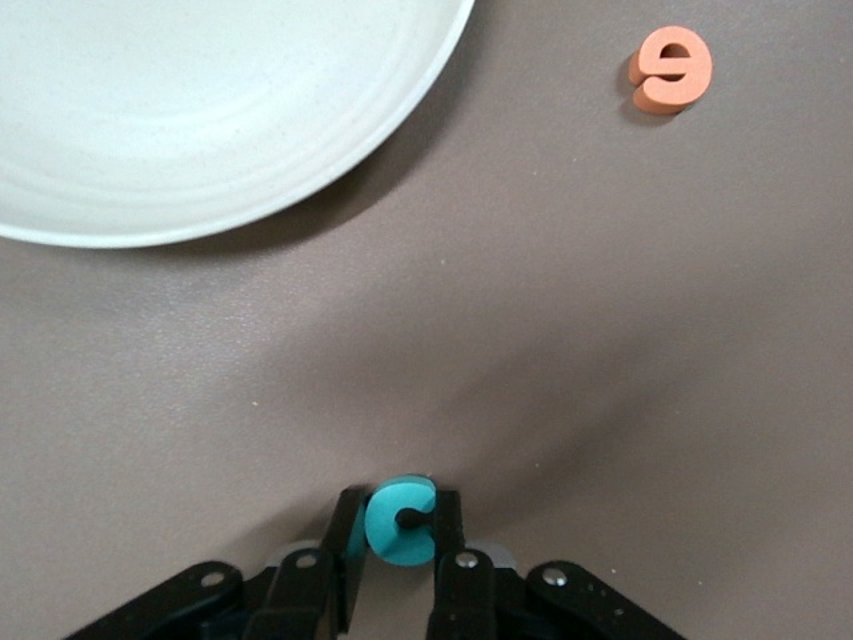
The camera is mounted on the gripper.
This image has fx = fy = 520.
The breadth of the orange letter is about 2.9 centimeters.
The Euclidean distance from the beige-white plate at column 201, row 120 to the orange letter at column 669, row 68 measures 14.7 centimeters.
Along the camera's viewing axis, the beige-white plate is 15.3 centimeters out.
